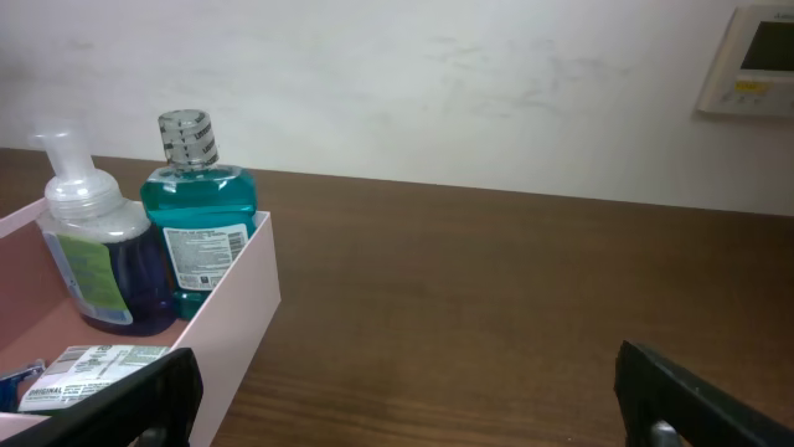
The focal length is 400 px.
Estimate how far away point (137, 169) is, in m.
0.63
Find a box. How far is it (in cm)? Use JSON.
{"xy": [42, 327], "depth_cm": 33.0}
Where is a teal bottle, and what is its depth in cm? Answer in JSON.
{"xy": [196, 193], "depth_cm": 27.9}
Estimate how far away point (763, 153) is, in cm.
55.6
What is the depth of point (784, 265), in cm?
47.4
